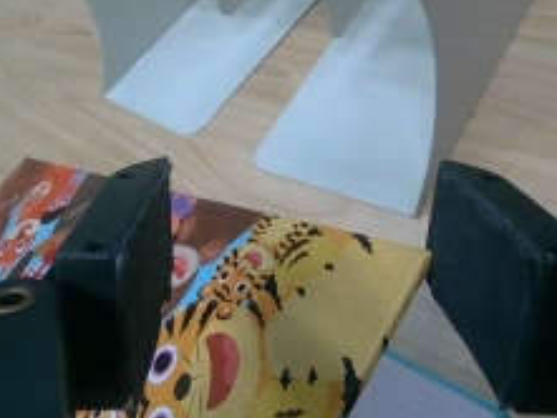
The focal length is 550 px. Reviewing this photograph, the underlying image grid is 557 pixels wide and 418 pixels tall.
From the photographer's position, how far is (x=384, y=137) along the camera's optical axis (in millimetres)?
239

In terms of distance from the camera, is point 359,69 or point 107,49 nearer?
point 359,69

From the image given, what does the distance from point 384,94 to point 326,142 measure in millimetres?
35

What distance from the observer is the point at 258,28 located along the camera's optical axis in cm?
31.2

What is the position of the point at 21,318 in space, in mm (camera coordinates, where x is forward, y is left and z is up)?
(62, 29, -13)

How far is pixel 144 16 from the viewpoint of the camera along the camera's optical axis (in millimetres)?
326

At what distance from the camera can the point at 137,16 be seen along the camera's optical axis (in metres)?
0.322

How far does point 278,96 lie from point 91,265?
218mm

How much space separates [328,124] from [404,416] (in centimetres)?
13.0

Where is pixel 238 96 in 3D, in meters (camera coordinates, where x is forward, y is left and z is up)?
(0.287, 0.022, 0.060)

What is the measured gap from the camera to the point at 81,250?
0.231ft

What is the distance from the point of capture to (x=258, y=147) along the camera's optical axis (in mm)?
260

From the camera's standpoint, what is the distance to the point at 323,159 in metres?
0.243

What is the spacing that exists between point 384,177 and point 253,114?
82 millimetres

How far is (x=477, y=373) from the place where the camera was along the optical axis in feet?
0.579

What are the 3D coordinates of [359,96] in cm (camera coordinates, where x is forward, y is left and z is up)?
(25.8, -3.7, 5.3)

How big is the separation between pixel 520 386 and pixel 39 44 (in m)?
0.412

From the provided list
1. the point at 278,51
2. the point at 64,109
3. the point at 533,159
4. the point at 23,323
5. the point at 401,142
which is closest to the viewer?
the point at 23,323

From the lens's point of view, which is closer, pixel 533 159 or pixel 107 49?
pixel 533 159

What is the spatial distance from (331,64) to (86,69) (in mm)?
173

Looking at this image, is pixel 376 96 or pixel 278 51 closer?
pixel 376 96

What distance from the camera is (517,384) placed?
7.8 cm

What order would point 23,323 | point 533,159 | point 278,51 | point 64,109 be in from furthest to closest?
point 64,109 > point 278,51 > point 533,159 > point 23,323
